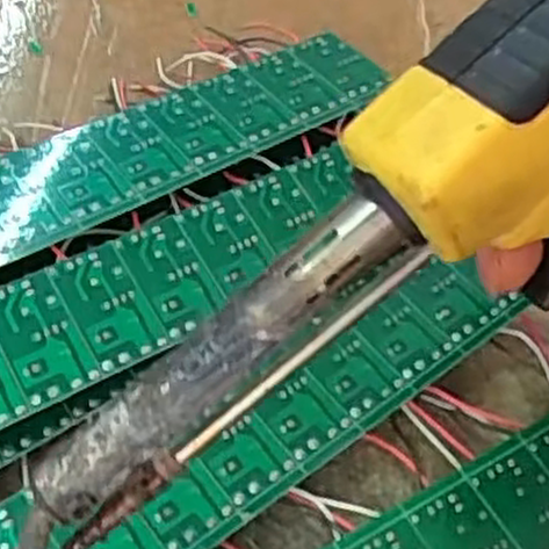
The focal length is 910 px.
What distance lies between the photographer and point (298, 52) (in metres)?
0.315

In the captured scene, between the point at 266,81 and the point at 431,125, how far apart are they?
5.76 inches

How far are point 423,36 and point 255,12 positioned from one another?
0.070 m

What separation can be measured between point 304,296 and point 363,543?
9.1cm

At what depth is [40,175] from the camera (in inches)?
10.36

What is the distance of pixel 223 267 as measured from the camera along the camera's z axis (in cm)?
26.1

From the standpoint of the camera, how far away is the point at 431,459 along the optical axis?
0.270 metres

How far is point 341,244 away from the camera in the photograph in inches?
6.79

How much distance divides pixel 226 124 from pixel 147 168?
0.107 feet

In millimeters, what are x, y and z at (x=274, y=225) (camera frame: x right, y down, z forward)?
(0, -15, 272)

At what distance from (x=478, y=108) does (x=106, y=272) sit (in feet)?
0.409

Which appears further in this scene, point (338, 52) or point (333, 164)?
point (338, 52)

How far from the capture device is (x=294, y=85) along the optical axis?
0.304 m

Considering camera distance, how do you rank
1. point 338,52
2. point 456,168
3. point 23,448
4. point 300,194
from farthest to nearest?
1. point 338,52
2. point 300,194
3. point 23,448
4. point 456,168

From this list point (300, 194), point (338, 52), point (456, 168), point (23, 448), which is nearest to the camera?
point (456, 168)

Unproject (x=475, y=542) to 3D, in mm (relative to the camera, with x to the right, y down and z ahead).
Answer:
(49, 66, 243)

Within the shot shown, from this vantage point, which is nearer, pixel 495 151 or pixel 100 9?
pixel 495 151

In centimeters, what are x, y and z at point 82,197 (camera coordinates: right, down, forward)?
(-5.5, -2.2, 25.9)

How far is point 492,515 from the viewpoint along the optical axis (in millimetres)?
248

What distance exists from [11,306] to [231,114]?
0.097 meters

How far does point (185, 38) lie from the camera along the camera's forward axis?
13.76 inches

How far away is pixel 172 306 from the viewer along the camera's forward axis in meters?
0.251

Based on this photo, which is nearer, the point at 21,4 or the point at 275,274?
the point at 275,274
